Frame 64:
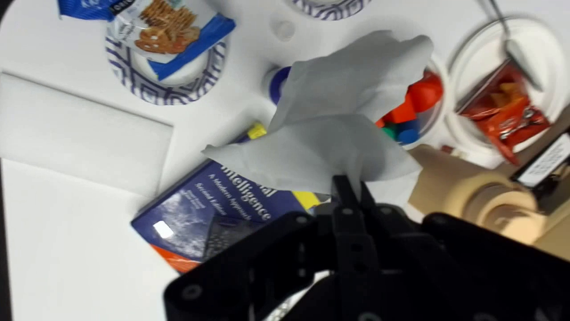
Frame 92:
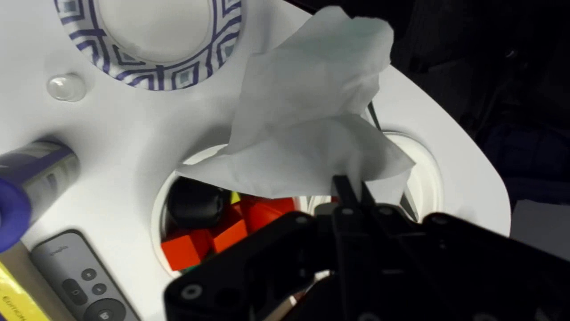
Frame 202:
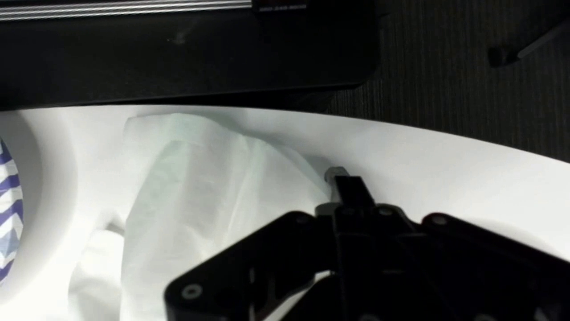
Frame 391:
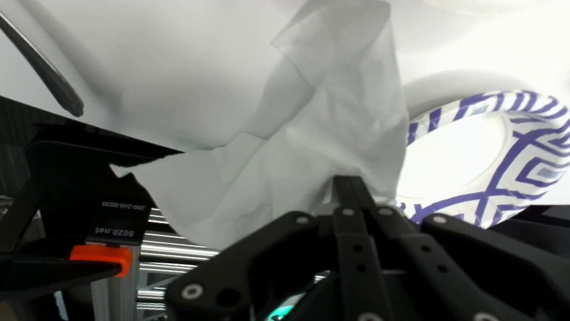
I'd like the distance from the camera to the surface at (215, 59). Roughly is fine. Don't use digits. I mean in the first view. four hundred fifty-four millimetres
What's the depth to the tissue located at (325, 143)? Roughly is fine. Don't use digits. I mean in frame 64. one hundred seventy-six millimetres
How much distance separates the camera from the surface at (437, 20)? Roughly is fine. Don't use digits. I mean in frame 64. five hundred seven millimetres
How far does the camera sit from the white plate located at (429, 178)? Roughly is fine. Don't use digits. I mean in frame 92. four hundred seventy-one millimetres
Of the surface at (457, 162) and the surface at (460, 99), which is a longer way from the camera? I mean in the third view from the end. the surface at (460, 99)
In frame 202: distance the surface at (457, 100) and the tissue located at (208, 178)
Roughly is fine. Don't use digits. one thousand twenty-two millimetres
